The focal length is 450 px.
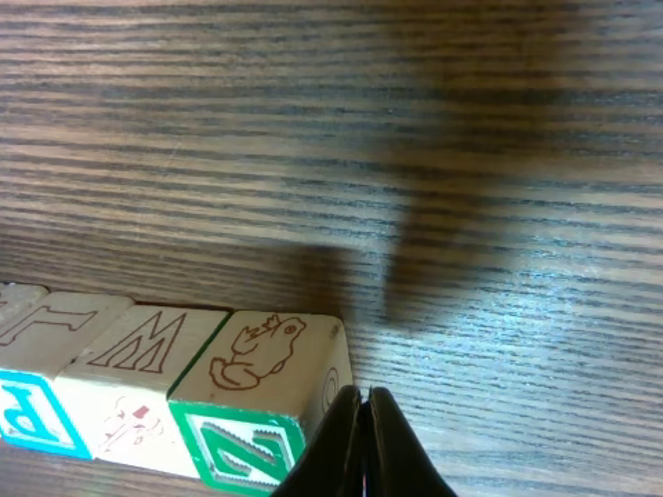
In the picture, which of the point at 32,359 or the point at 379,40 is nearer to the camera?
the point at 379,40

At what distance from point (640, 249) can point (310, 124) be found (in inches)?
2.63

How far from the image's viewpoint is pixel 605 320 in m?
0.089

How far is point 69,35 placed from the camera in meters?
0.093

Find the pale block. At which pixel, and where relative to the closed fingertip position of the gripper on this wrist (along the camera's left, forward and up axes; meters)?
(130, 394), offset (0.049, 0.003, 0.003)

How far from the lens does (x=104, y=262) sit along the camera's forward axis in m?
0.124

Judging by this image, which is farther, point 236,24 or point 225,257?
point 225,257

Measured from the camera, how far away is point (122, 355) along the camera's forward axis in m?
0.107

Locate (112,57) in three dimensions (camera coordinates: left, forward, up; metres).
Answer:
(0.044, 0.093, 0.039)

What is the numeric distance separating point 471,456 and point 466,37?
106mm

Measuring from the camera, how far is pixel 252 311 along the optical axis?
117mm

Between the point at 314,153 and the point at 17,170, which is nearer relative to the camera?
the point at 314,153

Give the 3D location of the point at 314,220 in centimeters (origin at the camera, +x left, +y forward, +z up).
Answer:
(0.3, 9.8, 0.6)

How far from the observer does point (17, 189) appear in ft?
0.394

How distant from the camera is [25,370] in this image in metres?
0.106

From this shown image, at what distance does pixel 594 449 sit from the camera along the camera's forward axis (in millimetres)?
107

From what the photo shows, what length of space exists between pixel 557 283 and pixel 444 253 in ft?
0.078

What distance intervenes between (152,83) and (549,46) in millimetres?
75
